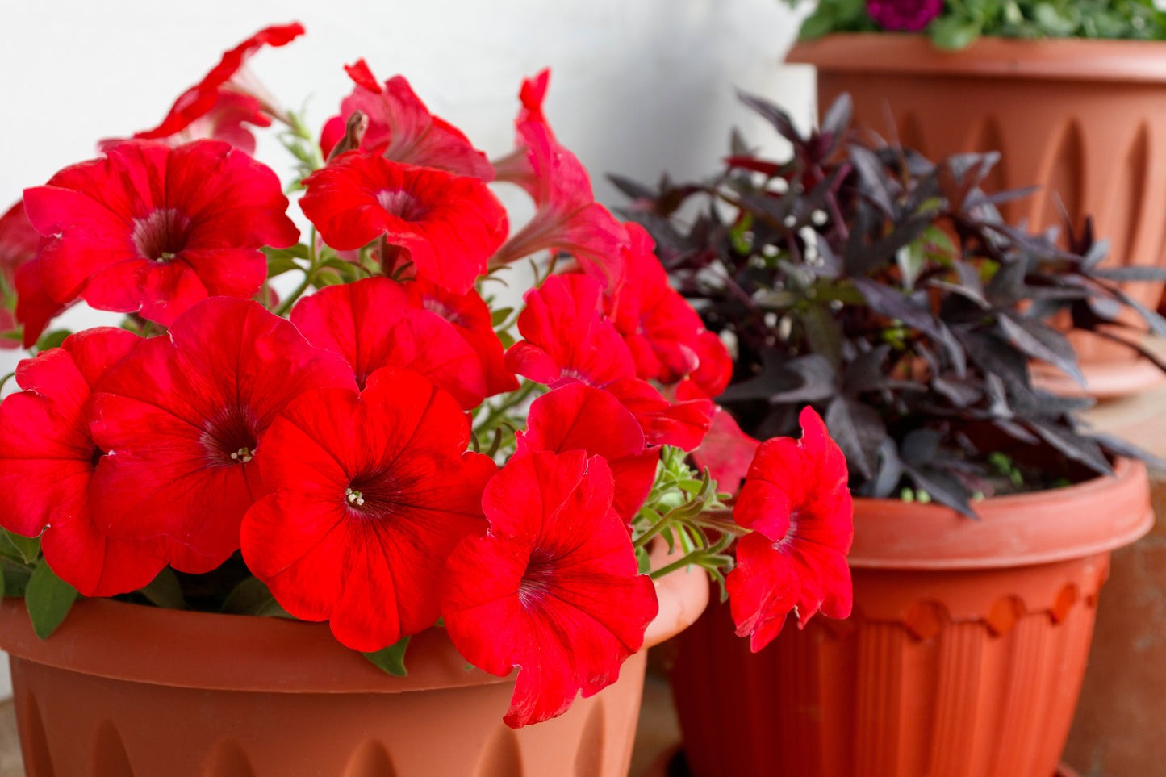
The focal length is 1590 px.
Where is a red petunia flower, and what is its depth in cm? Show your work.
Pixel: (366, 505)
Endpoints: (333, 633), (411, 372)
Size in the image = sqrt((411 - 333)**2 + (633 - 372)**2) = 272 px
True size ~ 8.0 cm
Distance = focal length * true size / size in the image = 1590 * 8.0 / 272 = 46.8 cm
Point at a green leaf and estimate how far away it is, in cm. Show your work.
Pixel: (48, 599)
Endpoints: (43, 559), (47, 638)
Size in the image = sqrt((47 - 43)**2 + (638 - 559)**2) = 79 px
True size ~ 2.6 cm
Distance = focal length * true size / size in the image = 1590 * 2.6 / 79 = 52.3 cm
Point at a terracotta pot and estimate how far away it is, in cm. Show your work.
Pixel: (920, 646)
Endpoints: (689, 755), (1151, 524)
Size in the image = sqrt((1151 - 689)**2 + (755 - 524)**2) = 517 px
True size ~ 25.8 cm
Distance = focal length * true size / size in the image = 1590 * 25.8 / 517 = 79.3 cm
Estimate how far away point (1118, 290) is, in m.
0.87
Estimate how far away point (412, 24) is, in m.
0.92
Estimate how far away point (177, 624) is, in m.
0.51
